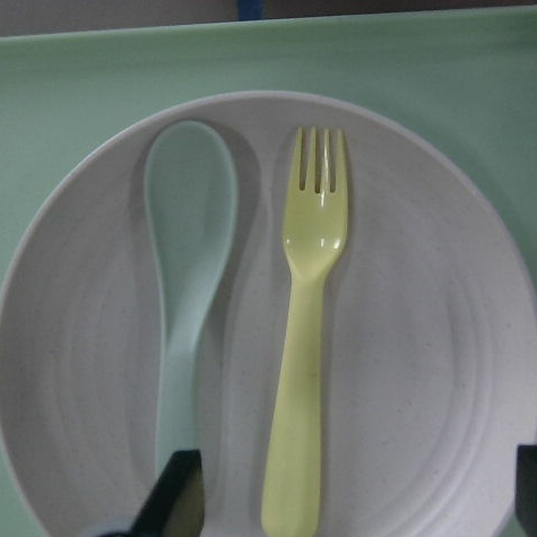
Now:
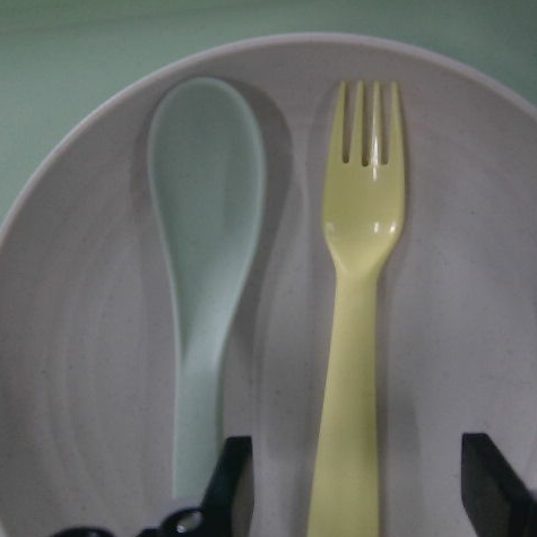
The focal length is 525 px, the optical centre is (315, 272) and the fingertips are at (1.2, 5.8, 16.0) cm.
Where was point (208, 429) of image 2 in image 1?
[185, 400]
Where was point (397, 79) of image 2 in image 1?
[342, 127]
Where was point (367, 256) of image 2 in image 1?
[316, 264]
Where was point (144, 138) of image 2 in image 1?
[141, 166]
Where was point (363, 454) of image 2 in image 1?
[309, 423]
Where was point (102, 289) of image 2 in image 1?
[102, 286]
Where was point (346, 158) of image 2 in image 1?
[302, 186]
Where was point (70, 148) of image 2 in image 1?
[83, 171]
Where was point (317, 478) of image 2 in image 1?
[272, 443]
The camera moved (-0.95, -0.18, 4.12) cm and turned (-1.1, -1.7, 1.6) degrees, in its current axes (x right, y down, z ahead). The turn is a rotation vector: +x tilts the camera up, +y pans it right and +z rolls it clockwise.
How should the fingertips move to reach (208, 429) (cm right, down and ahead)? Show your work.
In image 1: (185, 400)
Lens distortion: small
With the camera's turn undone = (185, 400) rotated by (1.1, 1.7, -1.6) degrees = (205, 392)
Shift in y = 392 - 429 = -37 px
Pixels from centre = 392 - 272 = 120 px
Depth = (focal length · move down - pixels from centre · move ahead) / shift = (525 · (-0.18) - 120 · 4.12) / (-37) = (-94.5 - 494.4) / (-37) = -588.9 / (-37) = 15.9 cm
Right of the camera = (x - centre x) · depth / focal length = (208 - 315) · 15.9 / 525 = -3.2 cm
Down from the camera = (y - centre y) · depth / focal length = (429 - 272) · 15.9 / 525 = 4.8 cm
From the fingertips = (right, down, depth) - fingertips = (-3.2, 4.8, 15.9) - (1.2, 5.8, 16.0) = (-4.4, -1.0, -0.1) cm
Between the fingers? maybe
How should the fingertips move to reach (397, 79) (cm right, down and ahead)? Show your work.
In image 1: (342, 127)
Lens distortion: small
With the camera's turn undone = (342, 127) rotated by (1.1, 1.7, -1.6) degrees = (354, 115)
Shift in x = 354 - 397 = -43 px
Pixels from centre = 354 - 315 = 39 px
Depth = (focal length · move right - pixels from centre · move ahead) / shift = (525 · (-0.95) - 39 · 4.12) / (-43) = (-498.75 - 160.68) / (-43) = -659.43 / (-43) = 15.3 cm
Right of the camera = (x - centre x) · depth / focal length = (397 - 315) · 15.3 / 525 = 2.4 cm
Down from the camera = (y - centre y) · depth / focal length = (79 - 272) · 15.3 / 525 = -5.6 cm
From the fingertips = (right, down, depth) - fingertips = (2.4, -5.6, 15.3) - (1.2, 5.8, 16.0) = (1.2, -11.4, -0.7) cm
Between the fingers? no
